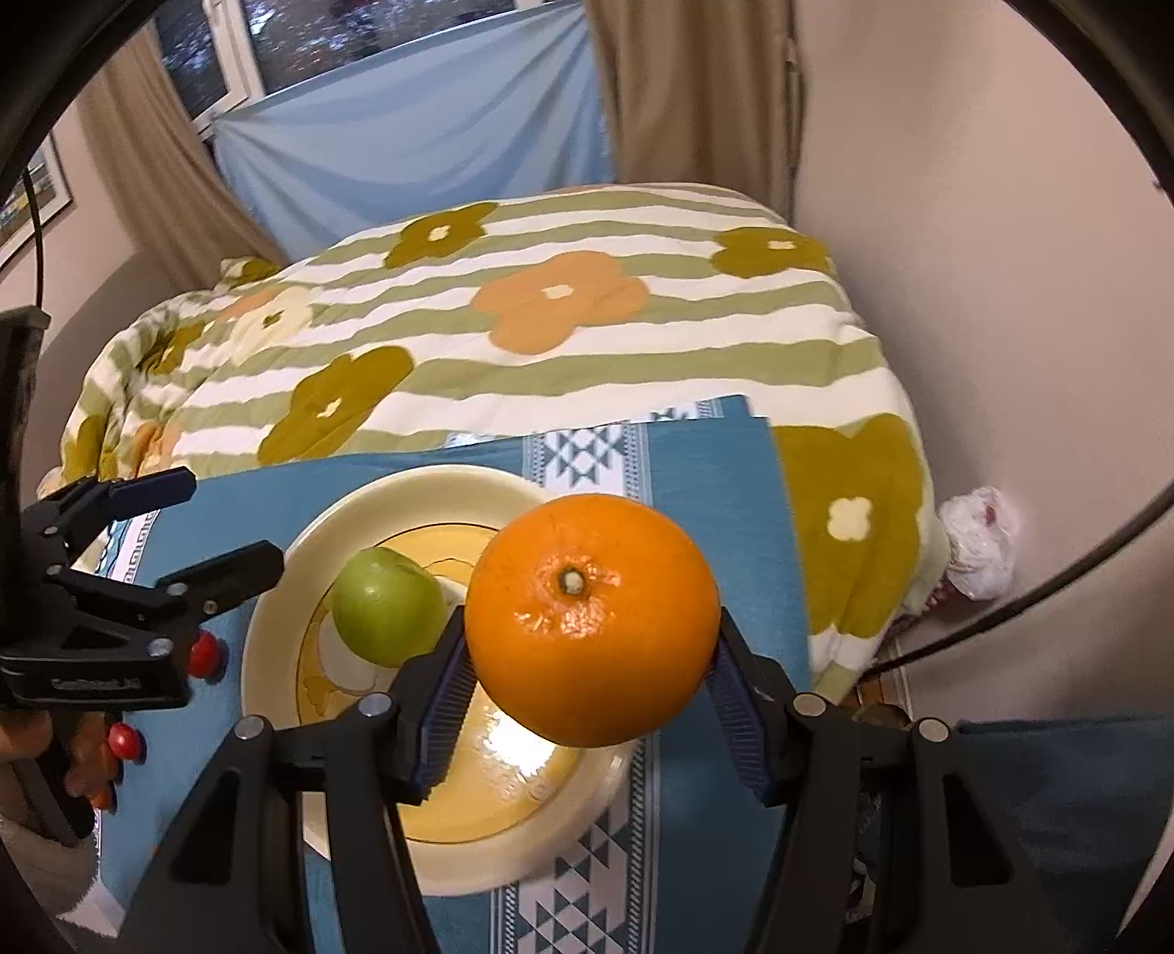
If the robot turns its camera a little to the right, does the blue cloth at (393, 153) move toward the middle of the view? No.
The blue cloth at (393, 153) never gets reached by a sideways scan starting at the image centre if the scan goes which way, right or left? Right.
